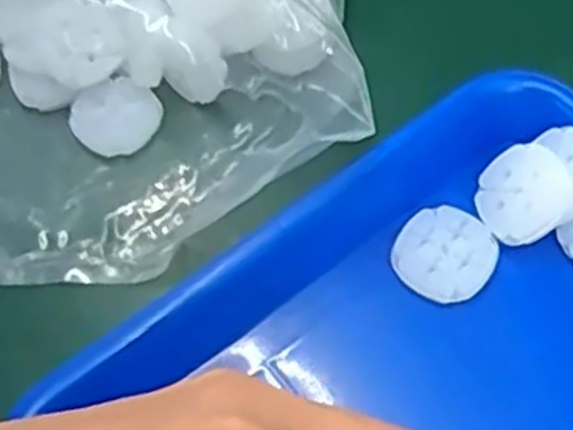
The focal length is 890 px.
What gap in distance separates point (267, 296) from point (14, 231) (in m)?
0.111

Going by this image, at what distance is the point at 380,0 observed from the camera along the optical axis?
41.5 centimetres

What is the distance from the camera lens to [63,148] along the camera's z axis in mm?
382

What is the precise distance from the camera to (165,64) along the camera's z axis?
1.212 ft

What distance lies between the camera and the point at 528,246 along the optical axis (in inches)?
12.57

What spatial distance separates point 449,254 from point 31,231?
0.541 feet

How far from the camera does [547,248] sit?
31.9cm

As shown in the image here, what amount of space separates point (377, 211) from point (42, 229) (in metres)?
0.134

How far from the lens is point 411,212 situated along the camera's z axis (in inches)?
13.07

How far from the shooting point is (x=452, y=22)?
0.441 m

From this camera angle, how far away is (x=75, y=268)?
13.52 inches

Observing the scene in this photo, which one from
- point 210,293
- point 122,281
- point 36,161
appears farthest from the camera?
point 36,161

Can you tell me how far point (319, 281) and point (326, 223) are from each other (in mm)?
22

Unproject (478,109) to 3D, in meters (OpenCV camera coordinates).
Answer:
(0.073, -0.040, 0.332)

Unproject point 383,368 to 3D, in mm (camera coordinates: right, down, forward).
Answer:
(34, 54, 313)

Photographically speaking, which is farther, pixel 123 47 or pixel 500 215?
pixel 123 47

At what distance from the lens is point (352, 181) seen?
0.322m

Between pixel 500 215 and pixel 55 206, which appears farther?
pixel 55 206

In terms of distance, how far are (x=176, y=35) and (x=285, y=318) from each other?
130 millimetres

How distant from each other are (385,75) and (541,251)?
12.7cm

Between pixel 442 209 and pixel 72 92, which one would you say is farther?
pixel 72 92

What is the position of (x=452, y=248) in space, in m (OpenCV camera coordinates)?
(0.060, 0.012, 0.321)

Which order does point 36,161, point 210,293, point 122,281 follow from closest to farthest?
point 210,293 < point 122,281 < point 36,161
